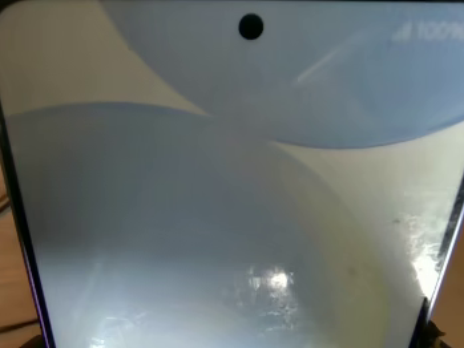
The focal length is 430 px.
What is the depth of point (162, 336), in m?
0.09
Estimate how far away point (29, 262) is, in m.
0.08
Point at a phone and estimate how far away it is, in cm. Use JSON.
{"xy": [241, 122], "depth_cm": 6.6}
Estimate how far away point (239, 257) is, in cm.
7.7
